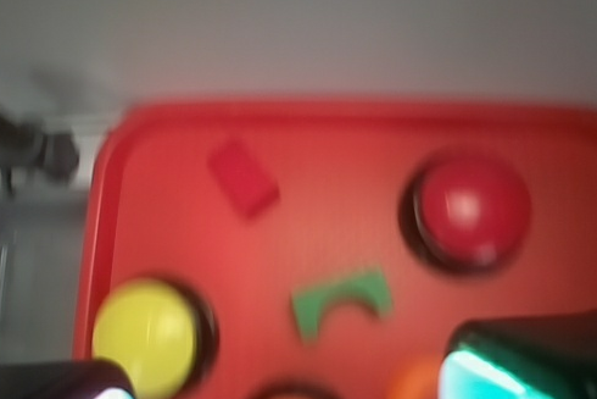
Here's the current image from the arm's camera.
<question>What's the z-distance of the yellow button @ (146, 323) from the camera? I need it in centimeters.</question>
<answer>27 centimeters</answer>
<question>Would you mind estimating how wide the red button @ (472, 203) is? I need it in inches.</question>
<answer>3 inches</answer>
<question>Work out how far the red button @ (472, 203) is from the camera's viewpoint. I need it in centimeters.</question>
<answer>26 centimeters</answer>
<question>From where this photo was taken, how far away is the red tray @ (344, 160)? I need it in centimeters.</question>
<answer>32 centimeters</answer>
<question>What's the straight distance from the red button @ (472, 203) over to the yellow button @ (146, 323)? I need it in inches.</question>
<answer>9 inches</answer>
